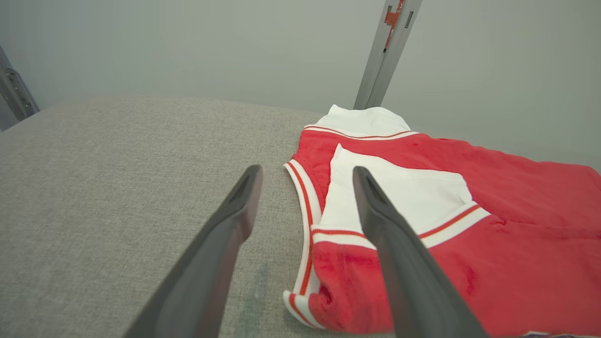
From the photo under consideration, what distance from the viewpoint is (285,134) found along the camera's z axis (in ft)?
0.91

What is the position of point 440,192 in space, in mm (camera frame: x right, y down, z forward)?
(132, 29, 212)

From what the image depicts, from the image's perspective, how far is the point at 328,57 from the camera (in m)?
0.57

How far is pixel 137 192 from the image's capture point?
0.605 feet

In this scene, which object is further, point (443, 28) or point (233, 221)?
point (443, 28)

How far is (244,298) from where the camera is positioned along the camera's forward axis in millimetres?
136

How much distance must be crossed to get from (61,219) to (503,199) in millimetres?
385

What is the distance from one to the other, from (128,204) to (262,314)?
0.13 m

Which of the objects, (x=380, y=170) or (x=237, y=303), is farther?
(x=380, y=170)

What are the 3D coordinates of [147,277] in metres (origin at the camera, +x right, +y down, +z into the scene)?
(-0.095, 0.072, 0.137)

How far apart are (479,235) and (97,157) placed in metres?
0.34

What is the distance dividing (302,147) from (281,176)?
0.05 meters

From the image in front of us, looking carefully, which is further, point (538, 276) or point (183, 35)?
point (183, 35)

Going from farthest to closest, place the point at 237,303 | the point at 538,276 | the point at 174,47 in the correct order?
the point at 174,47
the point at 538,276
the point at 237,303

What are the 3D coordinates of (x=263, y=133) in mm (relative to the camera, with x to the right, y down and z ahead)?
(-44, -33, 274)

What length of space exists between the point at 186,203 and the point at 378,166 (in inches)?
7.17

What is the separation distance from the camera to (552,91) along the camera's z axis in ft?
1.98

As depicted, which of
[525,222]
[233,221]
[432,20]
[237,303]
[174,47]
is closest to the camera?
[233,221]

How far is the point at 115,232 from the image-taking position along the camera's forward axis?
0.16 metres

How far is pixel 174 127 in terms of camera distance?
261 mm

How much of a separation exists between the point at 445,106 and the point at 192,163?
691mm

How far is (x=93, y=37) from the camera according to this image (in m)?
0.55

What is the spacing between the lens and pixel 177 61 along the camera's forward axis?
58.7cm
